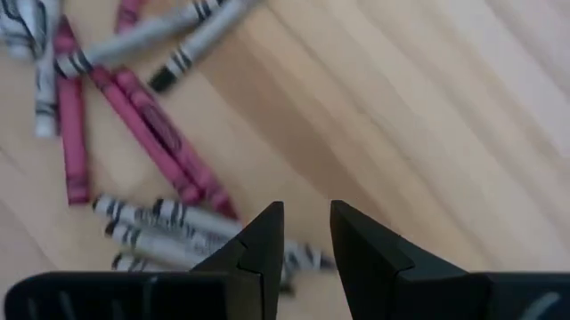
[INFO] EE-frame delta to the grey crayon at pixel x=200, y=40: 50 mm left; 62 mm up; 55 mm forward
[INFO] gripper translation to the maroon crayon at pixel x=69, y=85: 111 mm left; 42 mm up; 43 mm forward
